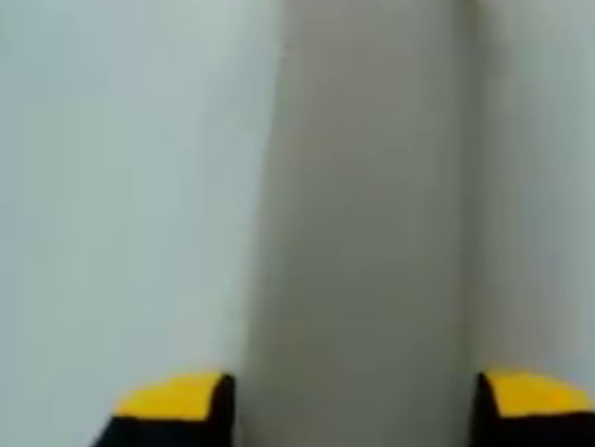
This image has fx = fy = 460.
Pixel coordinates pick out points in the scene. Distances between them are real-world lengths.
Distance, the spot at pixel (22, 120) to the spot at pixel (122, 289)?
approximately 8.8 cm
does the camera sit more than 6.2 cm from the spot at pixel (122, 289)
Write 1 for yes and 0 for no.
1
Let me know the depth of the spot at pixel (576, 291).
approximately 12.3 cm
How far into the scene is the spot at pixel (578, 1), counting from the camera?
approximately 14.8 cm
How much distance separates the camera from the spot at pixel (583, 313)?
approximately 12.1 cm
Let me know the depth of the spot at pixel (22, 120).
approximately 16.2 cm
